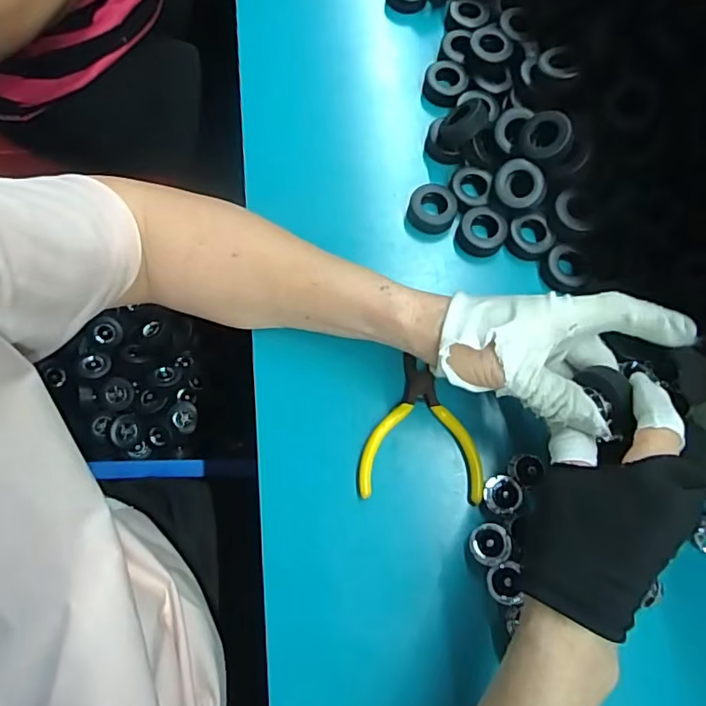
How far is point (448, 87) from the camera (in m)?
0.460
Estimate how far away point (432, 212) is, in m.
0.416
